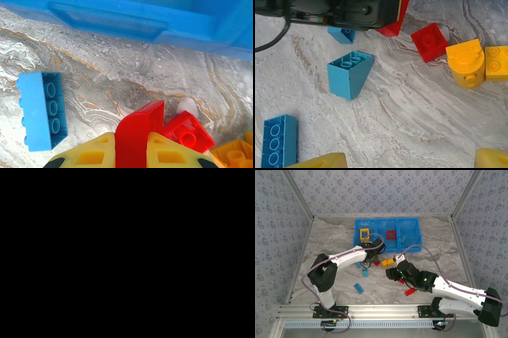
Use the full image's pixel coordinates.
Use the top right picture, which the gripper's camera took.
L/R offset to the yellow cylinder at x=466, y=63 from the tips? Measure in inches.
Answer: 2.1 inches right
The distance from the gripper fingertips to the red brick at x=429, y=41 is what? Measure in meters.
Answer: About 0.199 meters
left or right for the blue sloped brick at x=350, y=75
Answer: Left
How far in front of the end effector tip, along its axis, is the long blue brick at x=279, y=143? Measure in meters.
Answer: About 0.148 meters
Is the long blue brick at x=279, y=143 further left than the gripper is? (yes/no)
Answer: Yes
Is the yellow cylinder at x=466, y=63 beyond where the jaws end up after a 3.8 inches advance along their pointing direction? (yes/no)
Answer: Yes
